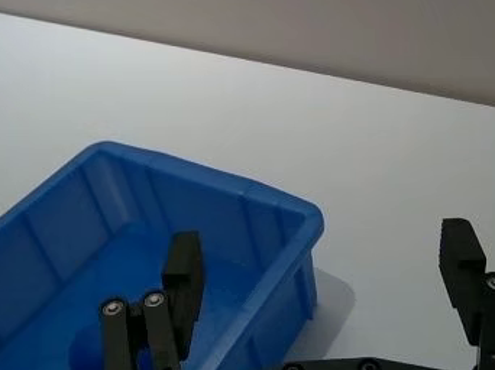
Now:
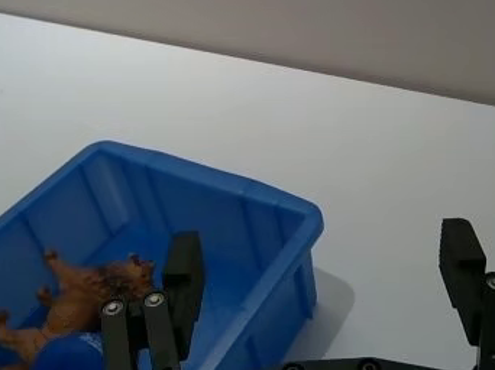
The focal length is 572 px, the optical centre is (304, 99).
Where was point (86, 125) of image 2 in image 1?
[86, 125]
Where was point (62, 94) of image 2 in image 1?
[63, 95]
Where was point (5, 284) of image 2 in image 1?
[6, 284]
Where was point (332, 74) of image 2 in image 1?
[332, 75]
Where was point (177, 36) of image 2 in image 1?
[177, 37]
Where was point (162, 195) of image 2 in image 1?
[163, 196]
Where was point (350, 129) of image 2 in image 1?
[350, 130]
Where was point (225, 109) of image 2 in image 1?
[225, 109]
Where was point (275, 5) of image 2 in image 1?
[275, 5]
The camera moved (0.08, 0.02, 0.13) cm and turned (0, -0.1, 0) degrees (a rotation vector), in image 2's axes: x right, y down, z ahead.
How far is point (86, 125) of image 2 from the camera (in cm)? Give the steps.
In image 1: (86, 125)
Lens distortion: small
Corrected for the turn = (86, 125) rotated by (0, 0.1, 0) degrees = (87, 125)
Parallax in x = 87 - 86 = 1 px, too small to triangulate
Depth by eye ≈ 53.5 cm
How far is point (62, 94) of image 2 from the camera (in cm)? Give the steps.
In image 1: (63, 95)
Lens distortion: small
Corrected for the turn = (63, 95) rotated by (0, 0.1, 0) degrees = (64, 95)
Parallax in x = 64 - 62 = 2 px, too small to triangulate
Depth by eye ≈ 58.2 cm
